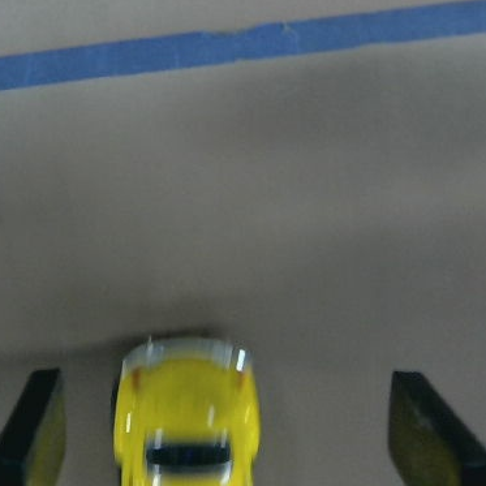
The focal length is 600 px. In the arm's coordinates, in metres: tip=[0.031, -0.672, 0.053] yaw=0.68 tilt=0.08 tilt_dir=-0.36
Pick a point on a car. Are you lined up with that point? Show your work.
Car: pixel (188, 418)
Where the gripper would land: (205, 311)
Offset right in the image: about -0.009 m
Offset up in the image: about -0.018 m
Image right, in the arm's axes = (cos(yaw), sin(yaw)) = (cos(0.68), sin(0.68)) = (0.778, 0.629)
Image up, in the arm's axes = (-sin(yaw), cos(yaw)) = (-0.629, 0.778)
Move = offset right * image right + offset up * image up = -0.009 * (0.778, 0.629) + (-0.018) * (-0.629, 0.778) = (0.004, -0.020) m
Target = tip + move = (0.031, -0.672) + (0.004, -0.020) = (0.035, -0.692) m
Length of the move = sqrt(0.004^2 + (-0.020)^2) = 0.02040 m
Lined up (within 0.02 m)? 0.02040 >= 0.02, so no
